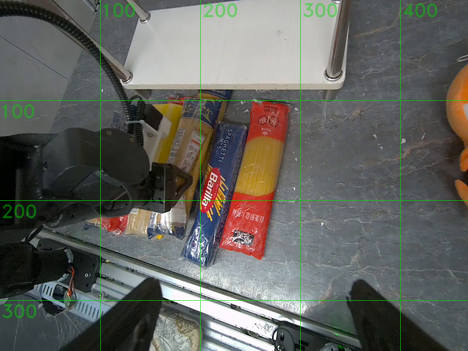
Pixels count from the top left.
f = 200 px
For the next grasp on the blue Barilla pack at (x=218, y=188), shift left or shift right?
left

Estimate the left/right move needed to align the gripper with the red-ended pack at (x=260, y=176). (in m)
0.013 to the right

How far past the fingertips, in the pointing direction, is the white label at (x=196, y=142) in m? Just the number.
0.311

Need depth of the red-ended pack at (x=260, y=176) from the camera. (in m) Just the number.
0.376

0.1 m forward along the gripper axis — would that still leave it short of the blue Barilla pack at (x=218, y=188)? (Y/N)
Y

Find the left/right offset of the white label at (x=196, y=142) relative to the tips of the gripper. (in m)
0.112 to the left

